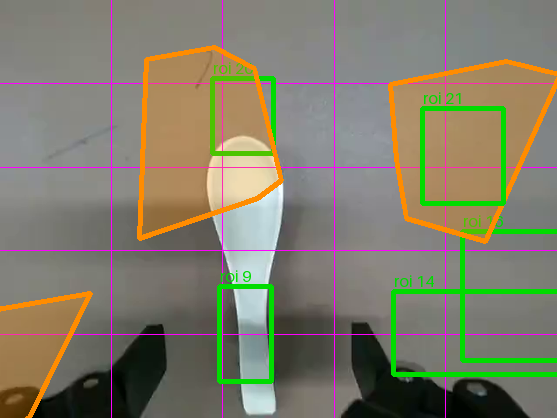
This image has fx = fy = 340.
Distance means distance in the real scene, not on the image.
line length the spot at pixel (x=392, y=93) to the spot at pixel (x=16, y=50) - 188 mm
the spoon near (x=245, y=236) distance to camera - 163 mm
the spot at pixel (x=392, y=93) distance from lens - 167 mm
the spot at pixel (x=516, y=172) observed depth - 170 mm
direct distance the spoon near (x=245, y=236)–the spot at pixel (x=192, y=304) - 49 mm
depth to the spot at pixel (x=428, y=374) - 179 mm
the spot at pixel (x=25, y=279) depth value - 176 mm
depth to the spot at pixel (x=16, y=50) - 166 mm
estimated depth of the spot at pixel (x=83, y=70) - 167 mm
